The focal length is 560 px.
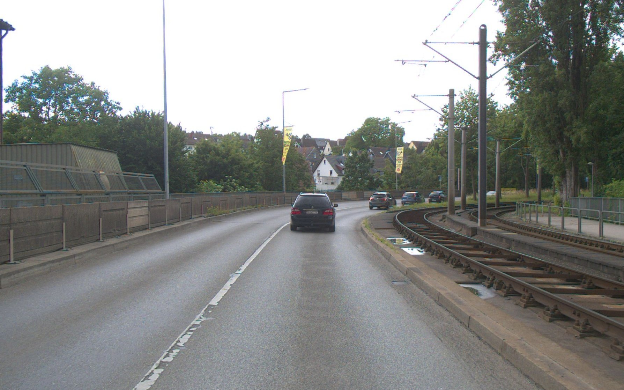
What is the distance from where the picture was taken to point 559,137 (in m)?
40.9

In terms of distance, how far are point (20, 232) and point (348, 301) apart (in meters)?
6.03

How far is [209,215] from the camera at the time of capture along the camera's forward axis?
1047 inches

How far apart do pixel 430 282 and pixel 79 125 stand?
44807 millimetres

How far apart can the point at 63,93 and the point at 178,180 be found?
40.5ft

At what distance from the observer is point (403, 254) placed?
42.7 feet

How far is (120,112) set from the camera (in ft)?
164

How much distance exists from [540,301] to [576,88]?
38.8 metres

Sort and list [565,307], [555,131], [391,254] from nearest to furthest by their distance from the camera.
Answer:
[565,307] → [391,254] → [555,131]

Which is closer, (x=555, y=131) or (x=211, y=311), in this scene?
(x=211, y=311)

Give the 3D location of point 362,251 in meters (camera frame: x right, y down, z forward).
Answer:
(1.34, 1.45, 15.10)

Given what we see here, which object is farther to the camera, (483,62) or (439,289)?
(483,62)

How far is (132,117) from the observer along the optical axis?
169 feet

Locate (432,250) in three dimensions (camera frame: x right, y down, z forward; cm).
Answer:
(298, 131, 1390)

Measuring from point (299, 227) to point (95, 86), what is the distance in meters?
34.5

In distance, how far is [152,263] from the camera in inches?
467

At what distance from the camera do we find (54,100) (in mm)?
48455

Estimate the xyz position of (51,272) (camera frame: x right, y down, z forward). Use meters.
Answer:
(-4.62, 1.31, 10.04)

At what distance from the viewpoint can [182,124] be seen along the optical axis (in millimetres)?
50005

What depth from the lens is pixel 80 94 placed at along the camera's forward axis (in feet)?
161

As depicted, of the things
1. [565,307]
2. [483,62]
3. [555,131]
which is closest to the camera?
[565,307]

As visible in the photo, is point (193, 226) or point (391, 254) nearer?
point (391, 254)

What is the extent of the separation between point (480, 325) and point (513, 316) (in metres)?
0.39
